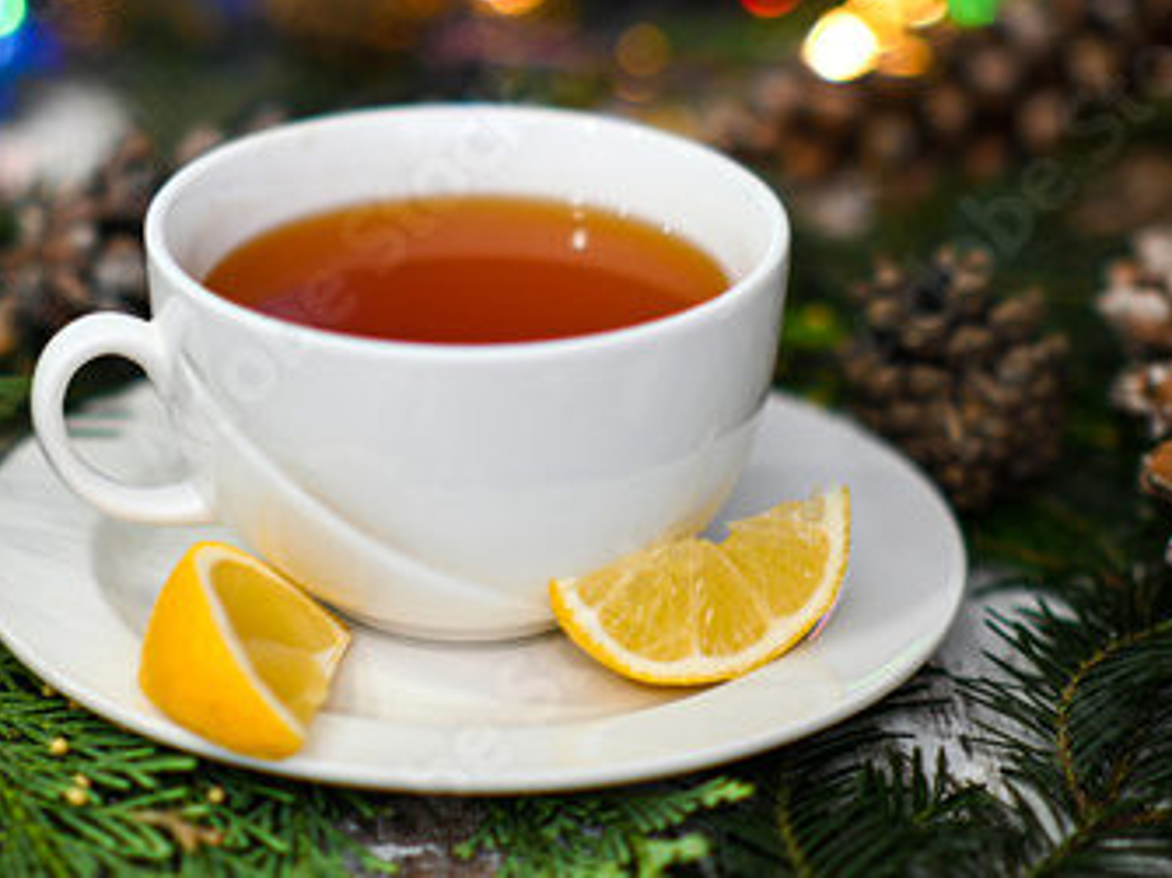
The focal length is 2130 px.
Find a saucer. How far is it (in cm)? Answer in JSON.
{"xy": [477, 687], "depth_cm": 32.2}
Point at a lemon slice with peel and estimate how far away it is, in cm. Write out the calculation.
Location: (711, 596)
Opposite edges: (575, 641), (848, 547)
Apparent span = √((848 − 575)² + (641 − 547)²) = 289 px
Real span ≈ 4.3 cm
Distance = focal length × real span / apparent span = 2130 × 4.3 / 289 = 31.7 cm
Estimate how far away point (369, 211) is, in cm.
38.7
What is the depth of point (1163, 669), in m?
0.324
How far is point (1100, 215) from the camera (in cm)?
48.0
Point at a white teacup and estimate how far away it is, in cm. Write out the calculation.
Location: (439, 421)
Opposite edges: (33, 414), (774, 337)
Apparent span = √((774 − 33)² + (414 − 337)²) = 745 px
Real span ≈ 11.0 cm
Distance = focal length × real span / apparent span = 2130 × 11.0 / 745 = 31.4 cm
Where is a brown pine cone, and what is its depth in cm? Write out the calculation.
Location: (960, 376)
Opposite edges: (886, 264), (1023, 480)
Apparent span = √((1023 − 886)² + (480 − 264)²) = 256 px
Real span ≈ 4.7 cm
Distance = focal length × real span / apparent span = 2130 × 4.7 / 256 = 39.1 cm
